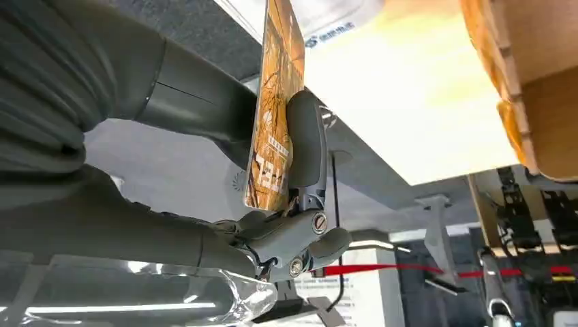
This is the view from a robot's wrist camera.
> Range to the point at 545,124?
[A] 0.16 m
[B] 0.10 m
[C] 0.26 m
A
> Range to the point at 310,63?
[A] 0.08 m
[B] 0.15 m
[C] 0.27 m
C
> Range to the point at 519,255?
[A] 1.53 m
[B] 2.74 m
A
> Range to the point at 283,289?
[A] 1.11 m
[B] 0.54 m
A
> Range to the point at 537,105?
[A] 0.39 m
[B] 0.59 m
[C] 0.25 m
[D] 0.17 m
D
